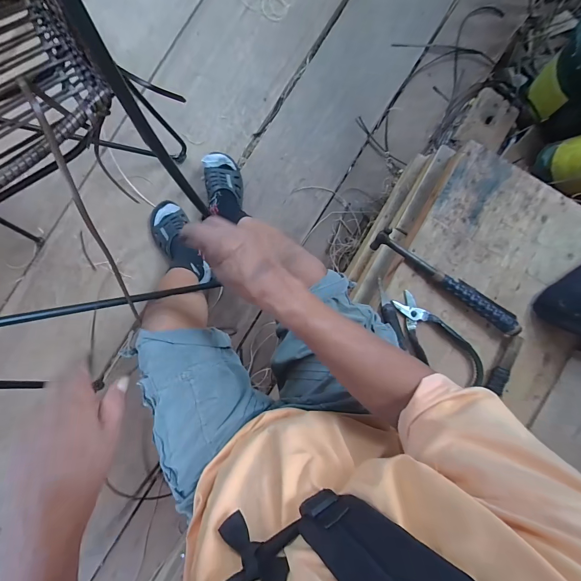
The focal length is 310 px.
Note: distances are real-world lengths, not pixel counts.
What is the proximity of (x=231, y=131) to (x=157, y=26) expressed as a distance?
325mm

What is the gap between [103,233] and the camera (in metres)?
0.842

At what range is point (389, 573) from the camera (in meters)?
0.189

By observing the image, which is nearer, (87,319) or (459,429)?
(459,429)

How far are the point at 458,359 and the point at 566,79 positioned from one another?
2.761ft

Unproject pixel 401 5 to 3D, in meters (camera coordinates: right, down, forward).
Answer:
(0.316, -0.814, 0.899)

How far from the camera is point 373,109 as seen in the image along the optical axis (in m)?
0.895

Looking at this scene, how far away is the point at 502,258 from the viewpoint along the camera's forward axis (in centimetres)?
59.3

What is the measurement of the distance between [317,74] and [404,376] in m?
0.872

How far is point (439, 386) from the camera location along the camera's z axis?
324 mm

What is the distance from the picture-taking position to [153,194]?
2.806 ft

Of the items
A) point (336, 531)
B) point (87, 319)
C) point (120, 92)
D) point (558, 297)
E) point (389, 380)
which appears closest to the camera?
point (336, 531)

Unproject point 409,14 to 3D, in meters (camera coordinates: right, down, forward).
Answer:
(0.343, -0.795, 0.905)

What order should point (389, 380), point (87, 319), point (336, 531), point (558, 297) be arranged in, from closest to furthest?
point (336, 531), point (389, 380), point (558, 297), point (87, 319)

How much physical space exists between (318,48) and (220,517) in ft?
3.540

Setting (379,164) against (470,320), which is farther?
(379,164)

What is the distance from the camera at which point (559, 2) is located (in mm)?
1086

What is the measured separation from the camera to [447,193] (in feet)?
1.944

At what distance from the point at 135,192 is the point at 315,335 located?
2.416 ft

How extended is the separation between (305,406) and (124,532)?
79.5 centimetres

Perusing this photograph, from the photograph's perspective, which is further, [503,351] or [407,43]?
[407,43]

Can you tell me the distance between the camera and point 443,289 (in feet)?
1.900

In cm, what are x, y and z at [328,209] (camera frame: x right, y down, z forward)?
(10.8, -23.2, 89.6)
